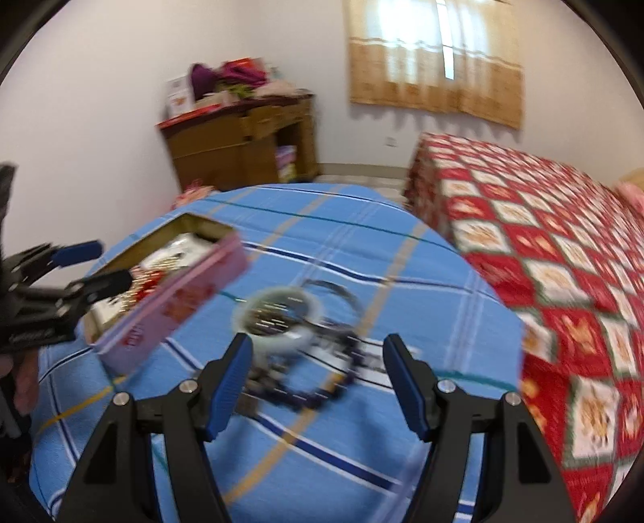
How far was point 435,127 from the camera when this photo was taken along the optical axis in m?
1.62

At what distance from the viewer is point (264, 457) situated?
0.393 feet

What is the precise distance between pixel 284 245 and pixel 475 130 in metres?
2.18

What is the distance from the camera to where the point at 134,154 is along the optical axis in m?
0.97

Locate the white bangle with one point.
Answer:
(278, 317)

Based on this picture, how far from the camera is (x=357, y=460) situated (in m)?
0.11

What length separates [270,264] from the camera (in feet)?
0.89

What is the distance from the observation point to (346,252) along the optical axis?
0.26 meters

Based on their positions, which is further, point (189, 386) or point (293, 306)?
point (293, 306)

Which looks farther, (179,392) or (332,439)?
(332,439)

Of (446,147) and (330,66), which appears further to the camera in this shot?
(330,66)

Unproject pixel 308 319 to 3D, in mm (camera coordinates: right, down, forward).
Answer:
(-4, 31, 171)

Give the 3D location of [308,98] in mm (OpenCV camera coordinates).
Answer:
(-42, -1458, 1665)

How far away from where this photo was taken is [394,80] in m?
1.42

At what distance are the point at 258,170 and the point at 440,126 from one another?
155.4cm

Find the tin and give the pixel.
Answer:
(173, 293)

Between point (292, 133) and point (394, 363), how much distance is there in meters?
1.96

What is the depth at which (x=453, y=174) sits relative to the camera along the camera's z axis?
0.49 m

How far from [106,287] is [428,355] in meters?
0.22
